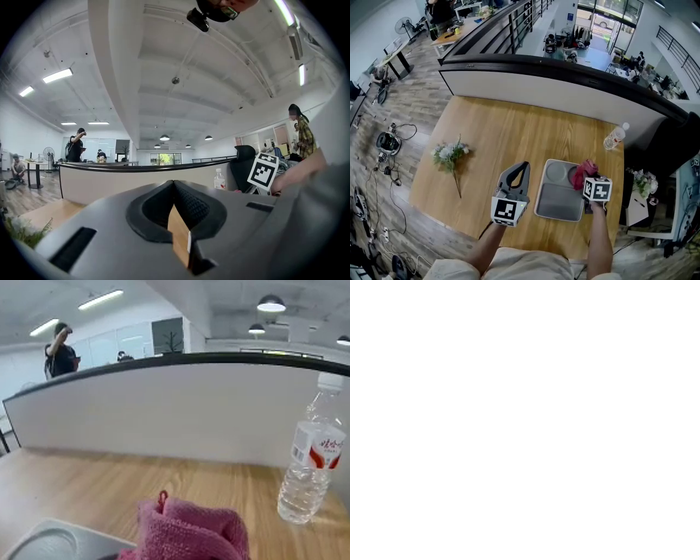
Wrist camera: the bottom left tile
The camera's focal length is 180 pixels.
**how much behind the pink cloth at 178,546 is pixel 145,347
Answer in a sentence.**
The gap is 184.9 inches.

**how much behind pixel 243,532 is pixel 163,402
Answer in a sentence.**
The gap is 15.2 inches.

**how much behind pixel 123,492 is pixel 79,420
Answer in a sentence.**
The gap is 8.2 inches.

